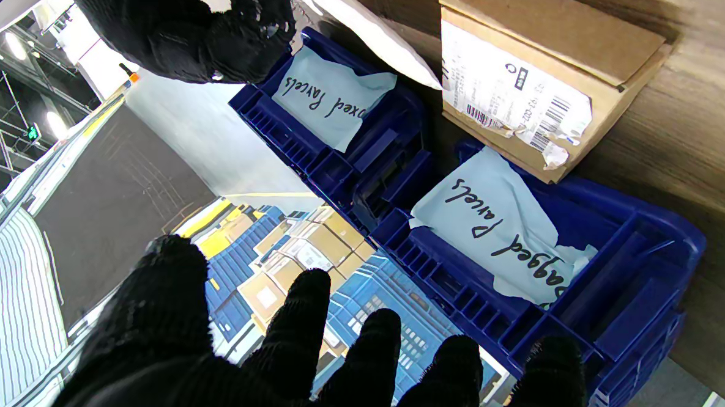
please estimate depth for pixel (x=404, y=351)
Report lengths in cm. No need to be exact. Roughly 50 cm from the viewpoint.
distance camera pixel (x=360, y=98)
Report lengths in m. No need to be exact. The camera is 0.35 m from pixel (x=360, y=98).
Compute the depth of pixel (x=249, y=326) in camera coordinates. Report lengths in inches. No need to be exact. About 22 in from the camera.
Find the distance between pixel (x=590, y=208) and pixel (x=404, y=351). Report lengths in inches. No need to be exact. That's roughly 14 in.
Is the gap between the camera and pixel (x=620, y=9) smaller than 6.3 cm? nope
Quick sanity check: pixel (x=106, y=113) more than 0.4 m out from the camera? yep
